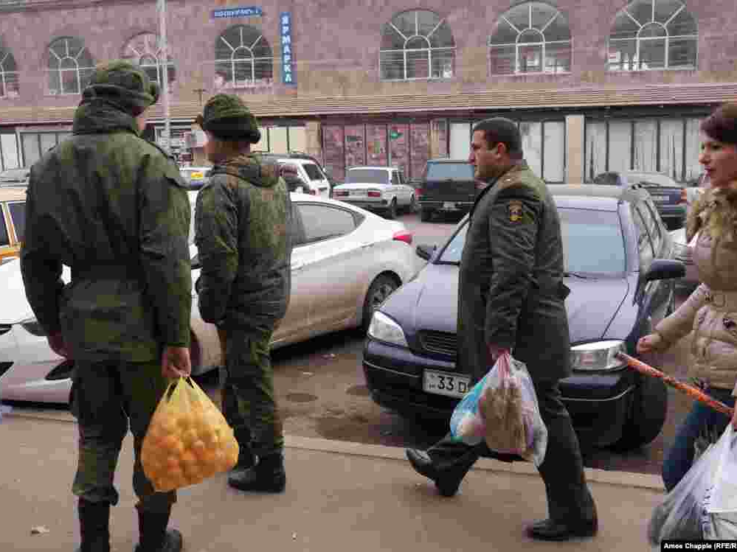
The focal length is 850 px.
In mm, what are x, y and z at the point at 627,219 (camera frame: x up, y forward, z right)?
(409, 6106, 1864)

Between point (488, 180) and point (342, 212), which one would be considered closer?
point (488, 180)

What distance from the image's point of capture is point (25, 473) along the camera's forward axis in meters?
4.40

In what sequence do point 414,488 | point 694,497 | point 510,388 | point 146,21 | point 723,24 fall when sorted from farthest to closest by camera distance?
point 146,21, point 723,24, point 414,488, point 510,388, point 694,497

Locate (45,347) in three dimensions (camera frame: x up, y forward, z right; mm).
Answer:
(-472, 5597, -2132)

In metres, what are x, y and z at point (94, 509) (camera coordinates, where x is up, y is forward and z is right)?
(-0.88, 3.21, -1.03)

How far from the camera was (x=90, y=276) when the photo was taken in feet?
10.2

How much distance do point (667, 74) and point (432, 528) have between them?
3269 centimetres

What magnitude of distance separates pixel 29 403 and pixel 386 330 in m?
2.63

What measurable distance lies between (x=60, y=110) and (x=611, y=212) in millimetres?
38406

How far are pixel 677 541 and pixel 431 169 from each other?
2132 cm

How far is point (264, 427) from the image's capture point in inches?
160

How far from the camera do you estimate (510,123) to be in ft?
12.2

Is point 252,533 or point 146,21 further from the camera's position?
point 146,21

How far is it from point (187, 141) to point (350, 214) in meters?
25.9

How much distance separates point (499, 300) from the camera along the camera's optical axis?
341cm

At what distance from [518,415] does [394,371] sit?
5.39 ft

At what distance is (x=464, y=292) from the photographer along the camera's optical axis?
3.63 m

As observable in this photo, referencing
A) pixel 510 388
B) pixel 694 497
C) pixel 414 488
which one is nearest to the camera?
pixel 694 497

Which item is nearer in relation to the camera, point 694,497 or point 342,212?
point 694,497

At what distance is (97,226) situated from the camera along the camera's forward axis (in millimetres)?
3033

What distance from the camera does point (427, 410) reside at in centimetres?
487

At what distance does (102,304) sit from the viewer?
3.07 m
